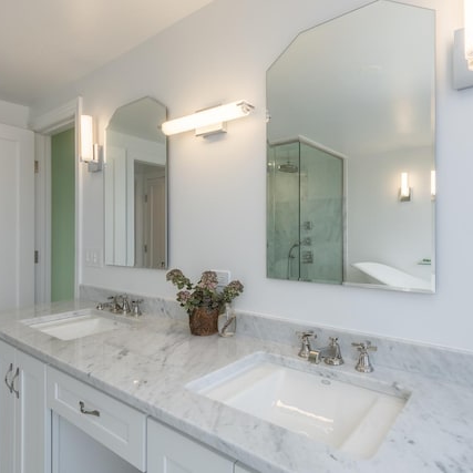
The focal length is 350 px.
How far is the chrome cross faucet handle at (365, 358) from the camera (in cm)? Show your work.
Edge pixels: (365, 340), (365, 373)
Physical size ~ 10.1 cm
Size in the image = 373 - 340 = 33 px
Distance = focal length * physical size / size in the image = 350 * 10.1 / 33 = 107.1 cm
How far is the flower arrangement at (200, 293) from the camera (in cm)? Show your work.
Edge pixels: (166, 280), (242, 284)
Physical size ~ 31.6 cm
Size in the image = sqrt((242 - 166)**2 + (284 - 280)**2) = 76 px
Distance = focal length * physical size / size in the image = 350 * 31.6 / 76 = 145.5 cm
